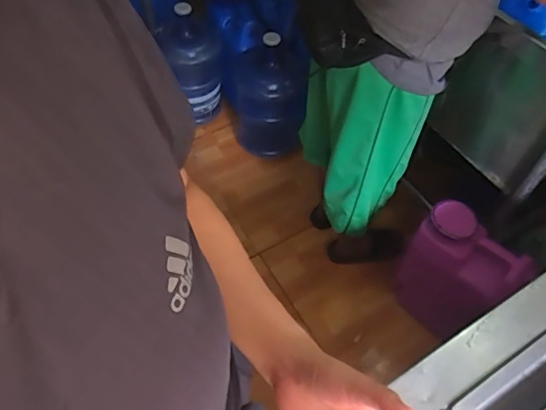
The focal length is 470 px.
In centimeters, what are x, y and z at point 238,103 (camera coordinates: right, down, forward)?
(-13.1, -38.2, 175.6)

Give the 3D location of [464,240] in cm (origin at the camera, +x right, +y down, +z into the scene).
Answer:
(47.8, 8.9, 116.7)

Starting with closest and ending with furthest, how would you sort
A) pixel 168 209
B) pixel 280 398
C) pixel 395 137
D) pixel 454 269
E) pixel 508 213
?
pixel 168 209
pixel 280 398
pixel 395 137
pixel 454 269
pixel 508 213

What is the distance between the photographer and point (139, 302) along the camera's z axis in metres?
0.226

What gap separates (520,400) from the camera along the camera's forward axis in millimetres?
771

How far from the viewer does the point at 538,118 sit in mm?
1054

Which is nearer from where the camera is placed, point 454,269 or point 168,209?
point 168,209

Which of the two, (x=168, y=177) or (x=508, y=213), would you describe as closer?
(x=168, y=177)

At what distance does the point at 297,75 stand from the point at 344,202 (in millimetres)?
587

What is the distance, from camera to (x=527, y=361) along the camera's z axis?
32.05 inches

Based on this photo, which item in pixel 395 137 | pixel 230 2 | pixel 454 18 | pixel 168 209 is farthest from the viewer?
pixel 230 2

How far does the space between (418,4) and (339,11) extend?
16.9cm

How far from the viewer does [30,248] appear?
194 millimetres

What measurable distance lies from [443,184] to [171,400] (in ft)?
4.797

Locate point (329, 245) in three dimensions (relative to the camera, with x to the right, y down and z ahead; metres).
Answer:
(0.201, 0.144, 1.655)

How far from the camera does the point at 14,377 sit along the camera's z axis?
0.614 ft

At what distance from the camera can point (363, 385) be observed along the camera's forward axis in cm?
35.2

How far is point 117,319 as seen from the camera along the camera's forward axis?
0.714ft

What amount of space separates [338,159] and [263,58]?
0.624m

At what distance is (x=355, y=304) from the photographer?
1574 millimetres

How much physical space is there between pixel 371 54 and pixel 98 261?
0.827m

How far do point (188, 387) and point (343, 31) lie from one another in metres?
0.842

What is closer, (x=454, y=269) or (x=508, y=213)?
(x=454, y=269)
